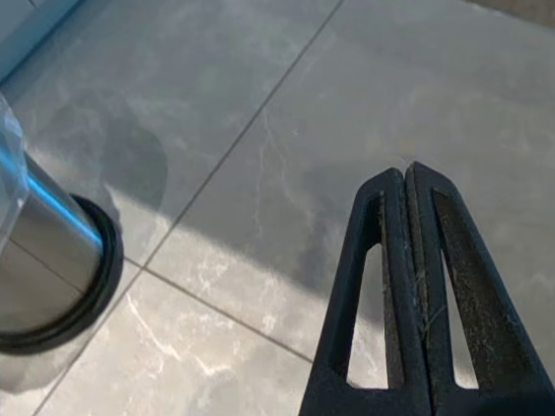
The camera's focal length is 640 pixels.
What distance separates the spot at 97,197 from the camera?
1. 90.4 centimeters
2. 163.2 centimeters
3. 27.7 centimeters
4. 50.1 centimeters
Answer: 1. 90.4 centimeters
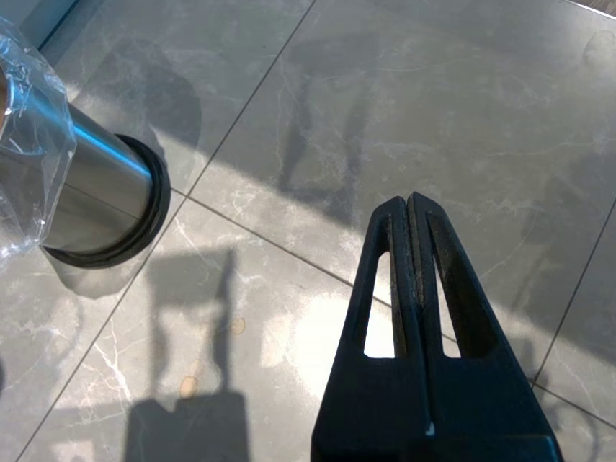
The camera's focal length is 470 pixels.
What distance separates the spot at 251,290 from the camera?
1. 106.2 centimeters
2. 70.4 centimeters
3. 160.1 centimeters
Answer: 2. 70.4 centimeters
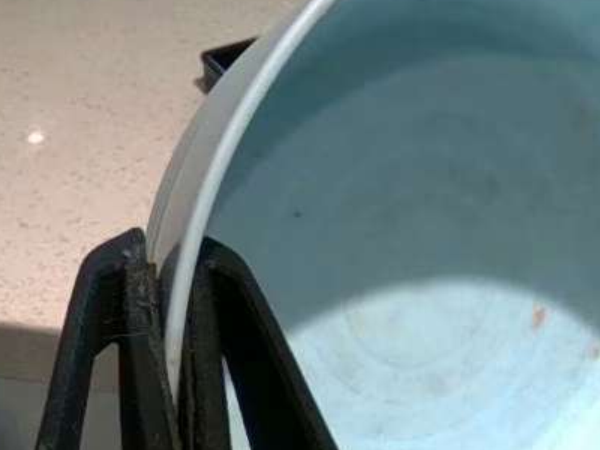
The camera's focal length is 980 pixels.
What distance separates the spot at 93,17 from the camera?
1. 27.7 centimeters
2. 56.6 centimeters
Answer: 2. 56.6 centimeters
